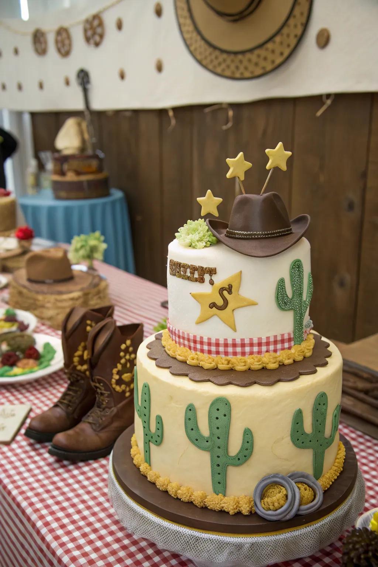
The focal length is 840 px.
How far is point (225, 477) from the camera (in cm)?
95.9
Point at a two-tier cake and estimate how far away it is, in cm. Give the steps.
Position in the image: (237, 379)
Edges: (234, 532), (243, 158)
Size in pixels = sqrt((243 - 234)^2 + (532 - 158)^2) = 374 px
Actual size ≈ 43.4 cm
Depth = focal length * actual size / size in pixels = 840 * 43.4 / 374 = 97.5 cm
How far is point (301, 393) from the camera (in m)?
0.955
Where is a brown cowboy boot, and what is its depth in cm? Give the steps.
Position in the image: (107, 393)
Edges: (81, 460), (126, 325)
Size in pixels = sqrt((126 - 81)^2 + (460 - 325)^2) = 142 px
Actual size ≈ 19.2 cm
Depth = focal length * actual size / size in pixels = 840 * 19.2 / 142 = 113.6 cm
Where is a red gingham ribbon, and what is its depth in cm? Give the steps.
Position in the image: (232, 343)
Edges: (171, 337), (305, 337)
Size in pixels = 305 - 171 = 134 px
Actual size ≈ 15.8 cm
Depth = focal length * actual size / size in pixels = 840 * 15.8 / 134 = 99.0 cm
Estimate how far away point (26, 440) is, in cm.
119.3
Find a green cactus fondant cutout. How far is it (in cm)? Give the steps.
Position in the image: (217, 440)
Edges: (210, 403), (224, 495)
Size in pixels = sqrt((224 - 210)^2 + (495 - 403)^2) = 93 px
Actual size ≈ 10.5 cm
Depth = focal length * actual size / size in pixels = 840 * 10.5 / 93 = 94.8 cm
